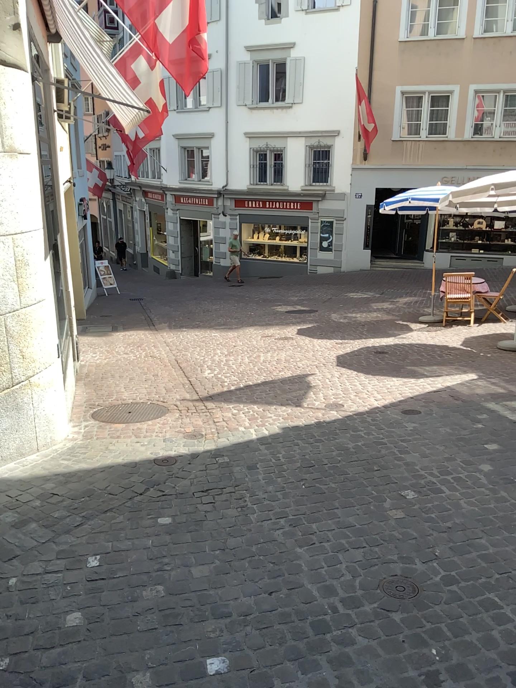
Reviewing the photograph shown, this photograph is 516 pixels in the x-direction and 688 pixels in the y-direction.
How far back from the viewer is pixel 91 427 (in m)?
4.67

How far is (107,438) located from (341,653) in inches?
109

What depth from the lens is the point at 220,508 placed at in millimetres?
3432

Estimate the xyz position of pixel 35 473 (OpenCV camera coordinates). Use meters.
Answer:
(-1.49, 0.87, 3.80)

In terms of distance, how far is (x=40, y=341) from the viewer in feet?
13.8

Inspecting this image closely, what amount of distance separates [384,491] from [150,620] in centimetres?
169

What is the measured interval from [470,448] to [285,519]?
1666 mm

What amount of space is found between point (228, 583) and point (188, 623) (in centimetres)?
32

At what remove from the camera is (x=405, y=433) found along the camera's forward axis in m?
4.55

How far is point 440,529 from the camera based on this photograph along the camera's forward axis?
3086mm

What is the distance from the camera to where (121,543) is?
9.98 ft

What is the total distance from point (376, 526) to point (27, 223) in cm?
294

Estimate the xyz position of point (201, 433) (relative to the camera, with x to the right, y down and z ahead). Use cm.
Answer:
(-47, 75, 472)

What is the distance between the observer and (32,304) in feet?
13.3

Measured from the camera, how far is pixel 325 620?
7.91 ft

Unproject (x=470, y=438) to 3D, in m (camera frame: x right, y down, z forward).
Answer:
(1.61, 0.73, 4.37)

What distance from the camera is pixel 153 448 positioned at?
436cm

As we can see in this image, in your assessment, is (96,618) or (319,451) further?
(319,451)

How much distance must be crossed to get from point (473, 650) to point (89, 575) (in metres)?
1.74
